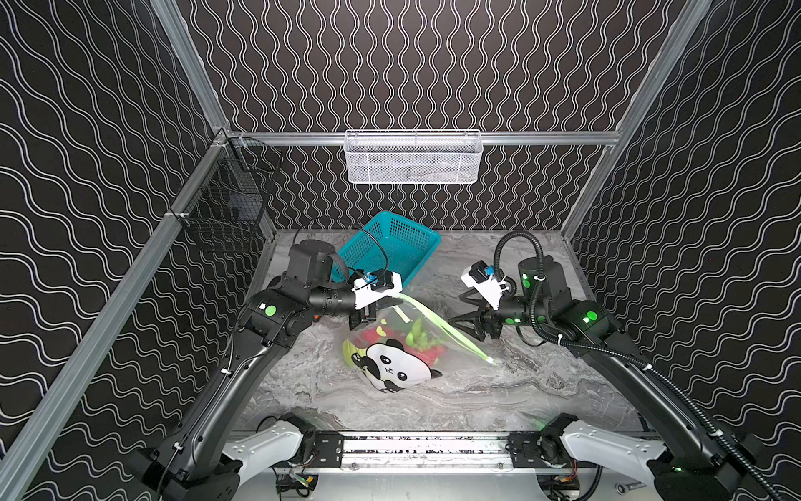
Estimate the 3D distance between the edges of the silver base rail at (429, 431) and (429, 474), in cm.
9.2
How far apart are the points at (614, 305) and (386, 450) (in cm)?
81.2
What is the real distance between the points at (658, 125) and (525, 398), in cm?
81.0
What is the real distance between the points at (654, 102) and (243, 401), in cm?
117.4
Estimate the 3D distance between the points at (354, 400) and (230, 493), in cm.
42.1
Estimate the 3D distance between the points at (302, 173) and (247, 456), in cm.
85.5
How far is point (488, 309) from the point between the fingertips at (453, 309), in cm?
10.1
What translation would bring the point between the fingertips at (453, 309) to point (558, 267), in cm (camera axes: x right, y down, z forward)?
14.6, -9.3, -16.5
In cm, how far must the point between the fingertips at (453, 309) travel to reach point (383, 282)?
24.9
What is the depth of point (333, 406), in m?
0.833
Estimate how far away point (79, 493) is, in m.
0.522
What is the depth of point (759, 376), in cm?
57.2
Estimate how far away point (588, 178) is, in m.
1.080
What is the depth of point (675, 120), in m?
0.774
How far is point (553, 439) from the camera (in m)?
0.665
